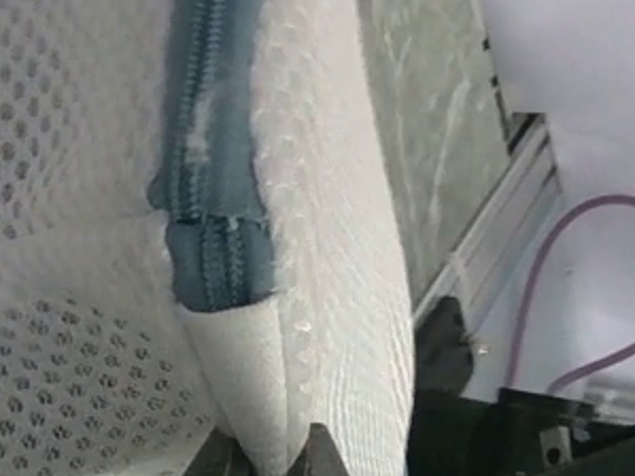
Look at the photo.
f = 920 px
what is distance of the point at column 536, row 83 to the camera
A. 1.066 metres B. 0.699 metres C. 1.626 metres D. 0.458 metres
B.

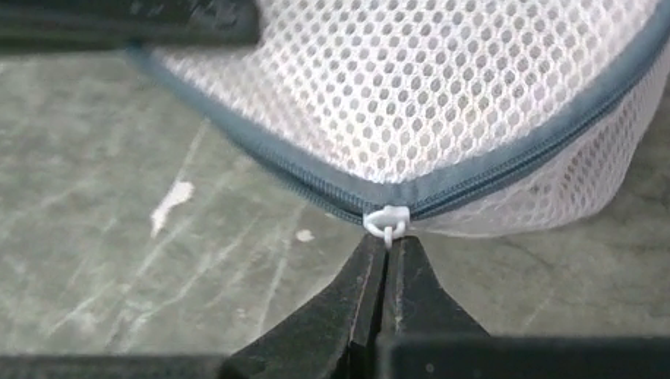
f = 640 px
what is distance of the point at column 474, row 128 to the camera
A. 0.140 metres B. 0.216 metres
A.

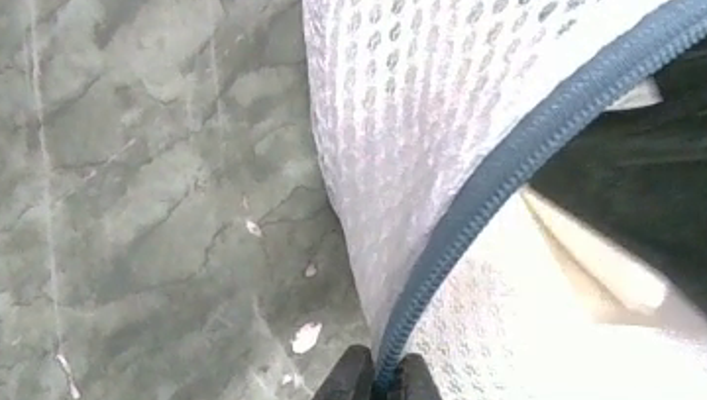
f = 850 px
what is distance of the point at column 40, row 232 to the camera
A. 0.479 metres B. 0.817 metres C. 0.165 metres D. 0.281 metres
C.

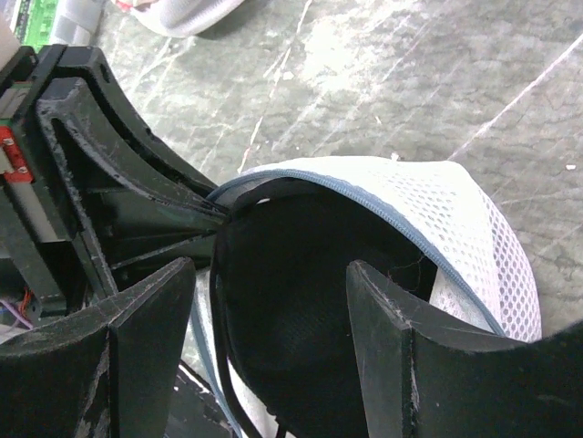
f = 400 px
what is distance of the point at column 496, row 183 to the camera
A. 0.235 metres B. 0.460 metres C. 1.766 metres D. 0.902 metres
A.

